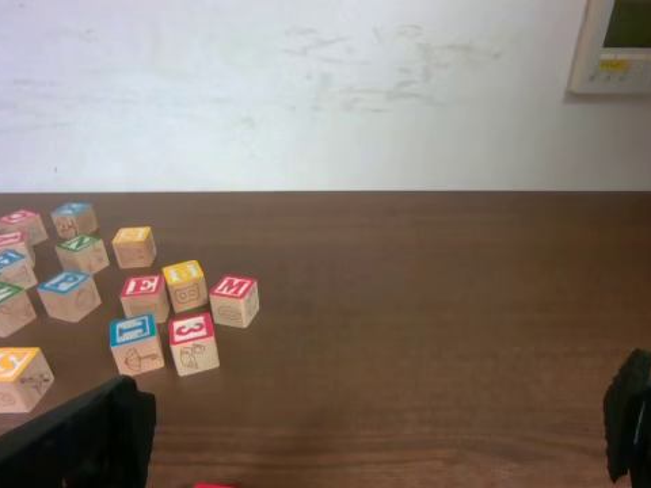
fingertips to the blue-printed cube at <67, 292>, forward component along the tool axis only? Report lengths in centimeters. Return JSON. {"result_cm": 24}
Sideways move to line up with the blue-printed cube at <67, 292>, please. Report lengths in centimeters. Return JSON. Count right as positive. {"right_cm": -24}
